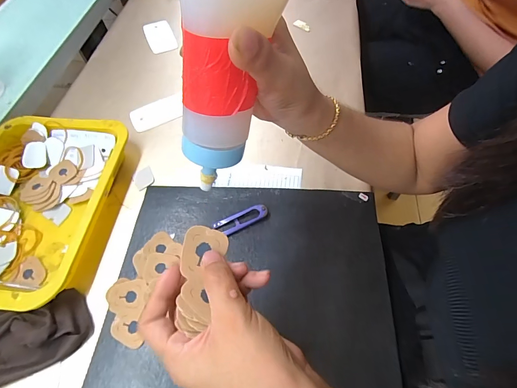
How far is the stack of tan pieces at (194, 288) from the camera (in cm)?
22.9
